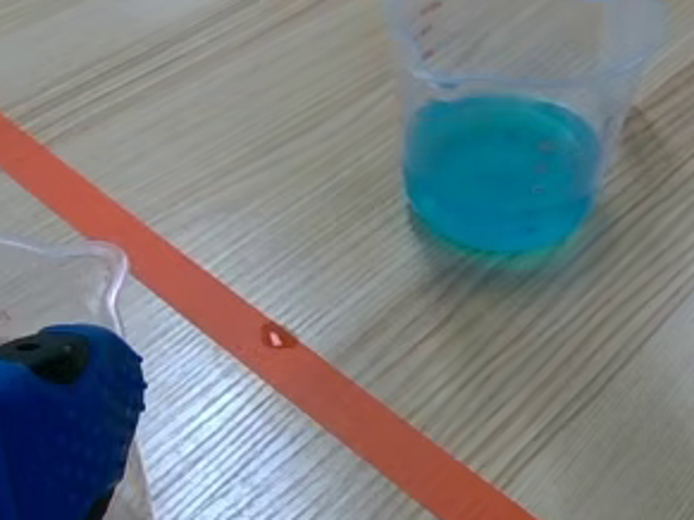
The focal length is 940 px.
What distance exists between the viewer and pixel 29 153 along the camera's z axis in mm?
401

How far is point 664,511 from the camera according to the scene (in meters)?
0.275

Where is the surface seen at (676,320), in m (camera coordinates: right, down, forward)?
(0.119, 0.022, 0.329)

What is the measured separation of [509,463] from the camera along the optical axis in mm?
289

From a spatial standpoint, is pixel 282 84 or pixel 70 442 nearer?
pixel 70 442

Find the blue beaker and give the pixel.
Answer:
[509, 91]

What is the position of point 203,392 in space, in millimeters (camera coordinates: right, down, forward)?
(-47, 44, 312)

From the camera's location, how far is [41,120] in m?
0.417

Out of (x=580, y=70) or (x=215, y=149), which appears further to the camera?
(x=215, y=149)

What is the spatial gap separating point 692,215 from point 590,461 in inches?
5.07

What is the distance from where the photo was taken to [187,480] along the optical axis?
28.8cm

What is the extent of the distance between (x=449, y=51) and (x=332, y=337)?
0.404 feet

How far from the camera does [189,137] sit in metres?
0.407

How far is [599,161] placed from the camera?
33.0cm

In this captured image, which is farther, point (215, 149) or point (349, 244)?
point (215, 149)

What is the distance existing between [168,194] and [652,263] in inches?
7.52

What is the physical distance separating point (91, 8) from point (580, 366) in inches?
12.11

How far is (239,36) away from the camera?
46.1 cm
